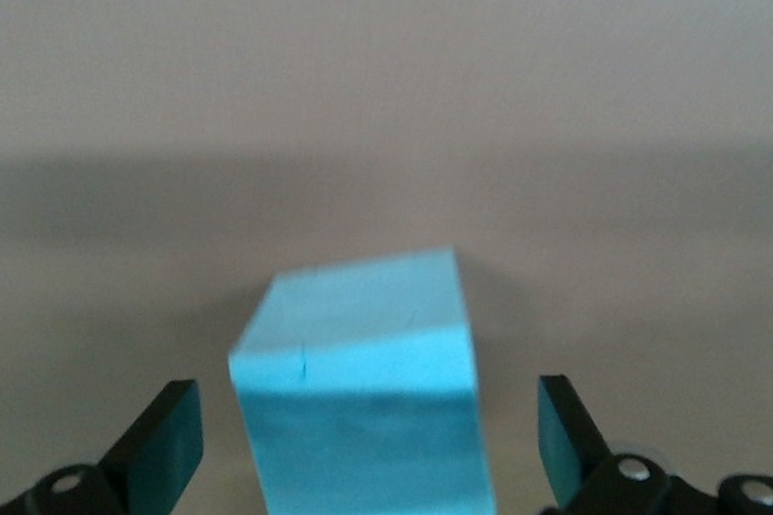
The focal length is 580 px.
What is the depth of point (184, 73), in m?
0.186
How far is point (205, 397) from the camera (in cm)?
20.8
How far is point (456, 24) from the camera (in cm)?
18.2
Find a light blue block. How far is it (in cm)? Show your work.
Location: (352, 365)
Endpoints: (245, 420), (477, 384)
Span in pixels = sqrt((477 - 245)**2 + (420 - 384)**2) = 235 px
Physical span ~ 5.7 cm
Distance = focal length * physical span / span in pixels = 580 * 5.7 / 235 = 14.1 cm
